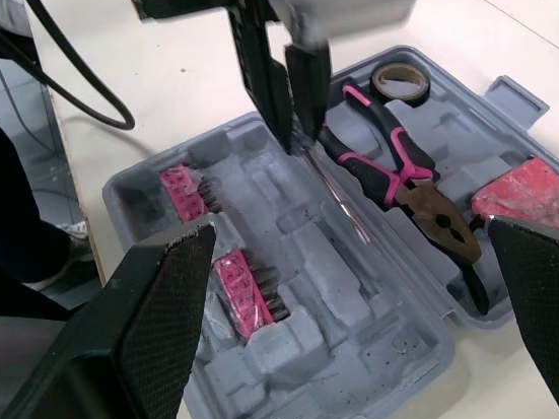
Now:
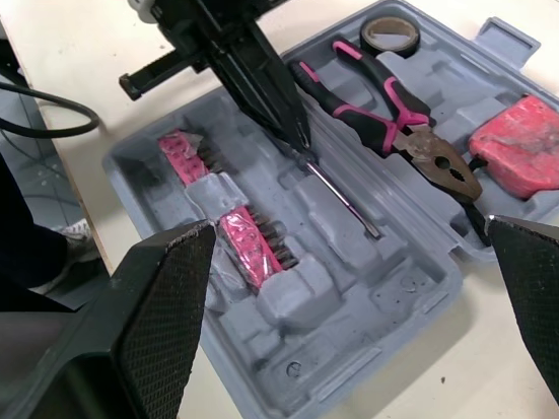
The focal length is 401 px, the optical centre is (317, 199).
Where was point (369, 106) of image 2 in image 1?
[374, 154]
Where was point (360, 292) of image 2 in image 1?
[350, 350]
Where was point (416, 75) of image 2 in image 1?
[423, 126]
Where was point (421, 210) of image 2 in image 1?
[418, 270]
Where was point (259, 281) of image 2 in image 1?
[248, 332]
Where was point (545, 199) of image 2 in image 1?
hidden
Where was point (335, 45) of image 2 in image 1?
[345, 89]
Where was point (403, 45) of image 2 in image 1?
[412, 94]
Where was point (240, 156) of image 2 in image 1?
[241, 196]
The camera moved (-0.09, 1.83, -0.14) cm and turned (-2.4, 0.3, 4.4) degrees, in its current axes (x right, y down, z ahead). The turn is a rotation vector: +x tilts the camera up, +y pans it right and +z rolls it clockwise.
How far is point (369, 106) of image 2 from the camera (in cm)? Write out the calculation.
Match in image 1: (374, 154)
Lens distortion: small
With the camera's turn undone = (374, 154) rotated by (2.4, -0.3, -4.4) degrees = (368, 133)
Parallax in y = 133 − 106 = 27 px
Pixels from centre = 133 − 199 = -66 px
Depth = (focal length × move down − pixels from centre × move ahead) / parallax = (401 × 1.83 − (-66) × (-0.14)) / 27 = (733.83 − 9.24) / 27 = 724.59 / 27 = 26.8 cm
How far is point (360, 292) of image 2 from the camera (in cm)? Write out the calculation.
Match in image 1: (350, 350)
Lens distortion: small
With the camera's turn undone = (350, 350) rotated by (2.4, -0.3, -4.4) degrees = (358, 328)
Parallax in y = 328 − 292 = 36 px
Pixels from centre = 328 − 199 = 129 px
Depth = (focal length × move down − pixels from centre × move ahead) / parallax = (401 × 1.83 − 129 × (-0.14)) / 36 = (733.83 − (-18.06)) / 36 = 751.89 / 36 = 20.9 cm
